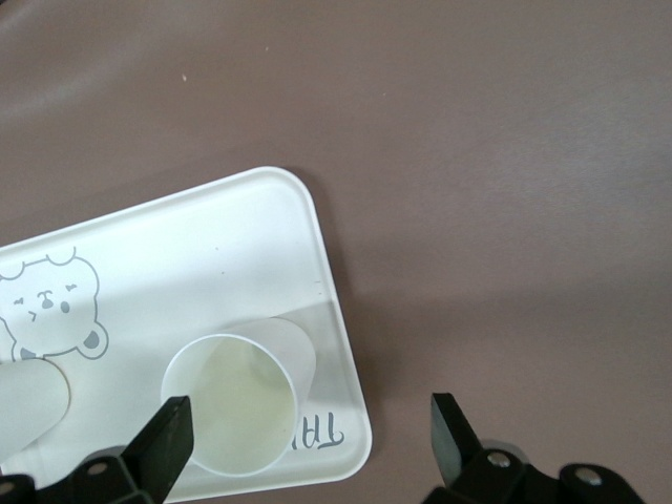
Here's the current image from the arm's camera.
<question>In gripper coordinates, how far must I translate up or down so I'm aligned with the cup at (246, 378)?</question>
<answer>Down 0.045 metres</answer>
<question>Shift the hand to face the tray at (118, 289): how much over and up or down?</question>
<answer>Left 0.157 metres and up 0.015 metres</answer>
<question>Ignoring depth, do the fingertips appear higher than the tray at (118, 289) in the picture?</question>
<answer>No</answer>
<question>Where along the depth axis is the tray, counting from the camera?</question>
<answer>0.311 metres</answer>
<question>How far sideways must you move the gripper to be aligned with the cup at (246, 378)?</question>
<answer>Left 0.055 metres</answer>
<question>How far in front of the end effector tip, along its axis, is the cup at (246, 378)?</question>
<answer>0.125 metres</answer>
